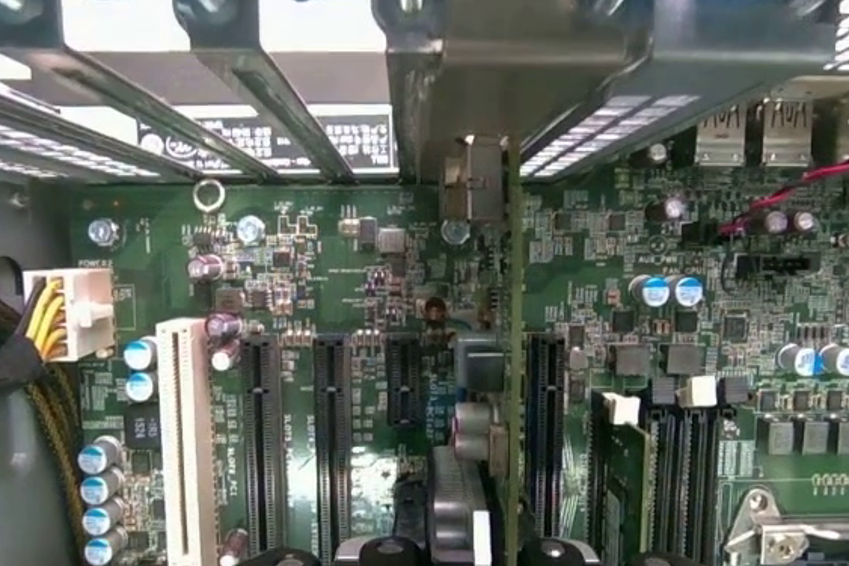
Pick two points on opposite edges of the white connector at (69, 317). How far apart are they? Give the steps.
Physical size ≈ 2.3 cm
Endpoints: (67, 270), (71, 362)
Apparent size = sqrt((71 - 67)^2 + (362 - 270)^2) = 92 px
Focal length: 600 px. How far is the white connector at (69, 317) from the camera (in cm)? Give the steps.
Depth = focal length * physical size / apparent size = 600 * 2.3 / 92 = 15.0 cm
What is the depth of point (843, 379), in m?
0.177
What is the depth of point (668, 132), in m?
0.099
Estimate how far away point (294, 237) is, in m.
0.169
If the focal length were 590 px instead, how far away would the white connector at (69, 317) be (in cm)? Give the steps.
Depth = focal length * physical size / apparent size = 590 * 2.3 / 92 = 14.8 cm
